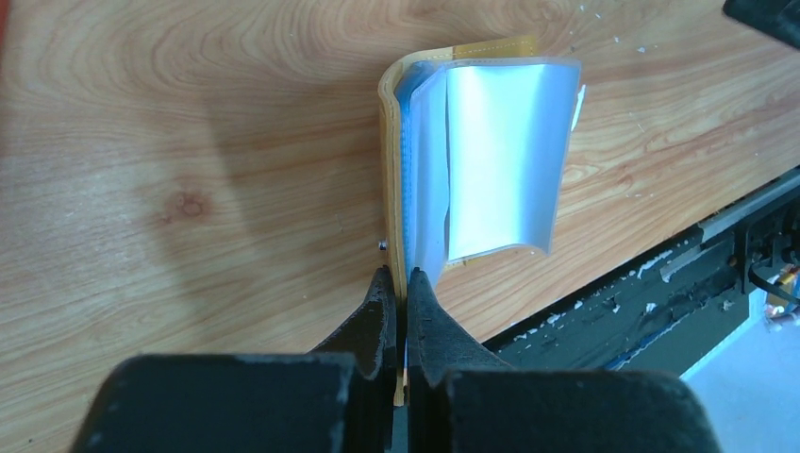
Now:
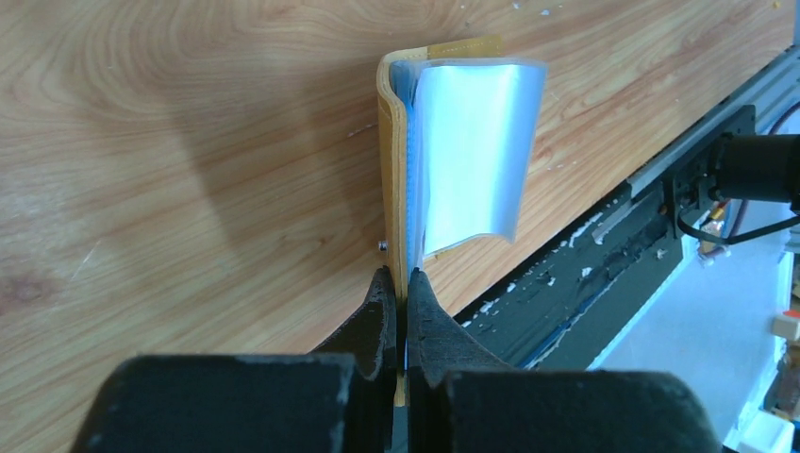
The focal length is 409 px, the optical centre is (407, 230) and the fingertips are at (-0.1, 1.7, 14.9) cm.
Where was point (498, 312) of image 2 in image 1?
[563, 327]
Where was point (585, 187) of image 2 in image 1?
[658, 221]
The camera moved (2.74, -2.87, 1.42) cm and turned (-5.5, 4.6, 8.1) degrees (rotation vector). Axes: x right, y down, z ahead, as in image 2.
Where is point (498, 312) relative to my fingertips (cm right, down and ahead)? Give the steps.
In image 1: (563, 327)
Lens distortion: small
Without the rotation = (563, 327) rotated by (5.5, -4.6, -8.1) degrees = (533, 265)
Disparity in y = 265 - 312 = -47 px
Pixels from centre = 265 - 230 = 35 px
Depth = (focal length · move down - pixels from centre · move ahead) / disparity = (409 · (-2.87) - 35 · 1.42) / (-47) = (-1173.83 - 49.7) / (-47) = -1223.53 / (-47) = 26.0 cm
Right of the camera = (x - centre x) · depth / focal length = (498 - 407) · 26.0 / 409 = 5.8 cm
Down from the camera = (y - centre y) · depth / focal length = (312 - 230) · 26.0 / 409 = 5.2 cm
From the fingertips = (right, down, depth) - fingertips = (5.8, 5.2, 26.0) - (-0.1, 1.7, 14.9) = (5.9, 3.5, 11.1) cm
Would closing now pinch that exact spot? no
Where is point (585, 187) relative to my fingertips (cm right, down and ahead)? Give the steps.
In image 1: (658, 221)
Lens distortion: small
Without the rotation = (658, 221) rotated by (5.5, -4.6, -8.1) degrees = (611, 151)
Disparity in y = 151 - 187 = -36 px
Pixels from centre = 151 - 230 = -79 px
Depth = (focal length · move down - pixels from centre · move ahead) / disparity = (409 · (-2.87) - (-79) · 1.42) / (-36) = (-1173.83 - (-112.18)) / (-36) = -1061.65 / (-36) = 29.5 cm
Right of the camera = (x - centre x) · depth / focal length = (585 - 407) · 29.5 / 409 = 12.8 cm
Down from the camera = (y - centre y) · depth / focal length = (187 - 230) · 29.5 / 409 = -3.1 cm
From the fingertips = (right, down, depth) - fingertips = (12.8, -3.1, 29.5) - (-0.1, 1.7, 14.9) = (12.9, -4.8, 14.6) cm
Would closing now pinch that exact spot? no
